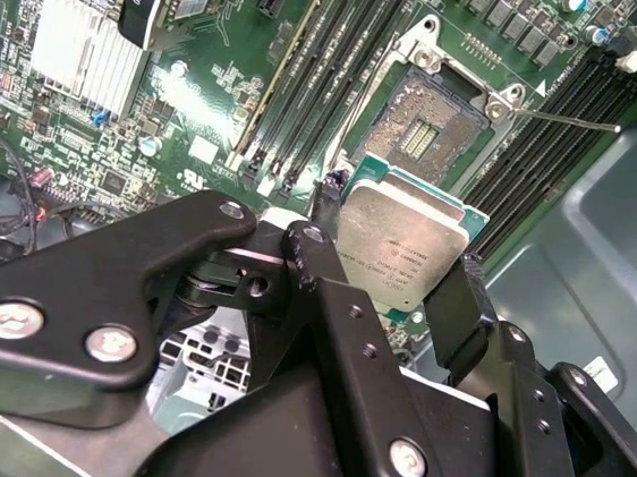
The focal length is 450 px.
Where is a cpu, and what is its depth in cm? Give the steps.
Position in the image: (399, 249)
Endpoints: (340, 204), (449, 269)
Span in pixels = sqrt((449 - 340)^2 + (269 - 204)^2) = 127 px
Real span ≈ 4.3 cm
Distance = focal length * real span / span in pixels = 450 * 4.3 / 127 = 15.2 cm
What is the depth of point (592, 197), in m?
0.247
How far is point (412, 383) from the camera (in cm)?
8.9
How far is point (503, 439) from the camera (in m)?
0.085
